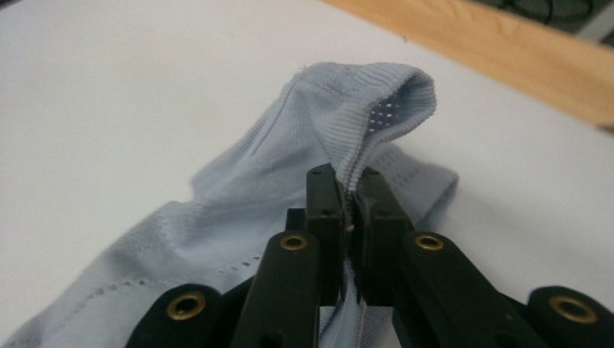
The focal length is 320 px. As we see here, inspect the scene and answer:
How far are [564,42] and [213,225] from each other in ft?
0.94

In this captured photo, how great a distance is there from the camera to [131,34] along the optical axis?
0.30 m

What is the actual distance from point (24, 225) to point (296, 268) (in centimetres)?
21.9

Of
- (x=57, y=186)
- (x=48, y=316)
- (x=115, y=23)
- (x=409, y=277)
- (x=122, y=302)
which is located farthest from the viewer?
(x=115, y=23)

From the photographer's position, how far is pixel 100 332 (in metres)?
0.12

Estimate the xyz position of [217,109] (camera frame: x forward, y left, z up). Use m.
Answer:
(0.230, 0.063, 0.046)

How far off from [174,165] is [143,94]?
0.08 m

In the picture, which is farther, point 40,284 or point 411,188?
point 40,284

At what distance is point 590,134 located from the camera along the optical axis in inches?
6.93

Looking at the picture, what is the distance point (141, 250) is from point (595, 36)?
1.44m

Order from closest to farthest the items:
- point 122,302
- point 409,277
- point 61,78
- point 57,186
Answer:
point 409,277, point 122,302, point 57,186, point 61,78

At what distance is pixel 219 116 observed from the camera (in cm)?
22.5

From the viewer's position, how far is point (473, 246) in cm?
15.2

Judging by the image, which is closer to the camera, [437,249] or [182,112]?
[437,249]

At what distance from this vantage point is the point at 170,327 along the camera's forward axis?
0.169 ft

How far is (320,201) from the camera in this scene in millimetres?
84

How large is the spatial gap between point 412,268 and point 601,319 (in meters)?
0.03

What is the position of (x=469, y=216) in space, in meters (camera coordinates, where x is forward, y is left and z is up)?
(0.160, -0.081, -0.021)

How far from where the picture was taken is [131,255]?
14.4 cm

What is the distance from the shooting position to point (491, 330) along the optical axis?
4.8 cm

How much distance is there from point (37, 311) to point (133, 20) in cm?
27.0

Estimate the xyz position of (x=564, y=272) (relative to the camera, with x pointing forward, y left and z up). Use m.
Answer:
(0.141, -0.114, -0.044)

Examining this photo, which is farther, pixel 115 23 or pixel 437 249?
pixel 115 23
